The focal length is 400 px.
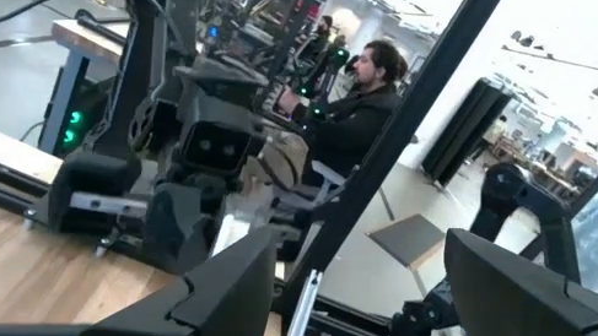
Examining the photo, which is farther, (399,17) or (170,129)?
(399,17)

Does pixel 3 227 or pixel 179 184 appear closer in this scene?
pixel 179 184

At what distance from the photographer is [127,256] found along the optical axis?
2.147 feet

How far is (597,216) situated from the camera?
6.718 ft

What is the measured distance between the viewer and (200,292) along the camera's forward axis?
6.9 cm

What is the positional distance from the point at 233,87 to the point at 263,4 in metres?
3.164

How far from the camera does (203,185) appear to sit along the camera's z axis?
31.1 cm

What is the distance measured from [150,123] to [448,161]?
5.194 meters

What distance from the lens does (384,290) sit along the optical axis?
2.739 metres

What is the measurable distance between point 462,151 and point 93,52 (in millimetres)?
4542

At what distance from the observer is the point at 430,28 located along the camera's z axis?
168.22 inches

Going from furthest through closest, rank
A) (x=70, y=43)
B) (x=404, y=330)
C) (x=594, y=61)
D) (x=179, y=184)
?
(x=594, y=61), (x=70, y=43), (x=404, y=330), (x=179, y=184)

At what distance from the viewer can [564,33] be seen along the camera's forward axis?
4348mm

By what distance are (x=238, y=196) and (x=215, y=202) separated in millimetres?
20

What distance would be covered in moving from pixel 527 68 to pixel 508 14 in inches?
26.67

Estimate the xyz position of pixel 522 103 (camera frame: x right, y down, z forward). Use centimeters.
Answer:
(273.6, -79.0, 470.1)

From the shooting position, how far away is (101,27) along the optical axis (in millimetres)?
1716

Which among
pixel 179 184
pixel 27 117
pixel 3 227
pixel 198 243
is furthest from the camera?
pixel 27 117

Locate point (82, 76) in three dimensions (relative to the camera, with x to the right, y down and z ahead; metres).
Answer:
(-0.863, -0.365, 1.660)

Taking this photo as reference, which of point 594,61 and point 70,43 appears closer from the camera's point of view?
point 70,43

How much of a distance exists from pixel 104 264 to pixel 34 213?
0.409ft

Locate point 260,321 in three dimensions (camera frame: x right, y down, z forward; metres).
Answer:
(-0.008, 0.035, 0.089)

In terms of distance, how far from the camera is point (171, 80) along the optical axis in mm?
417
